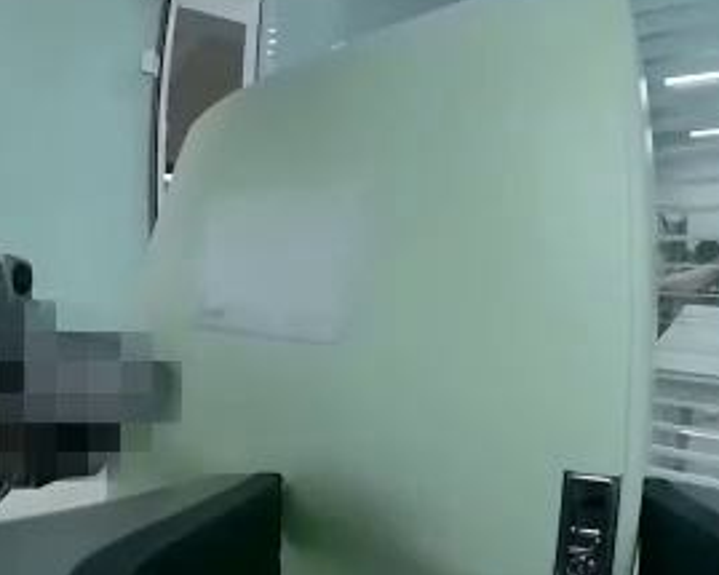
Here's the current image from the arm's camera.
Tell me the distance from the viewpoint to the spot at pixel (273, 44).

Roughly 67.8 cm from the viewpoint.

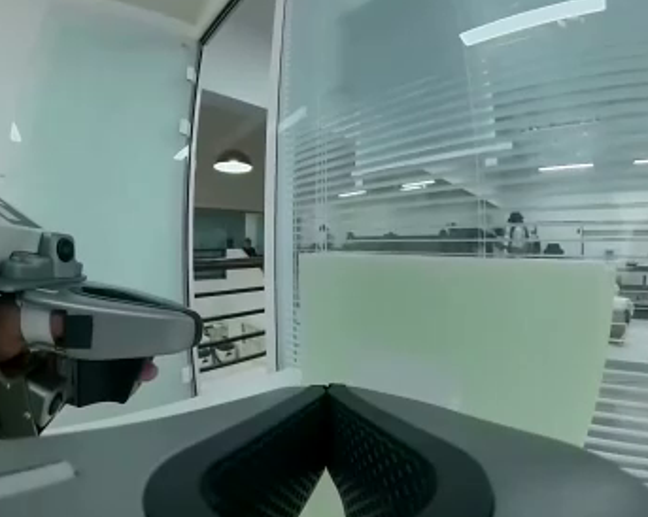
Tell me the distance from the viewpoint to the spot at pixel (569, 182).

Roughly 31.9 cm from the viewpoint.

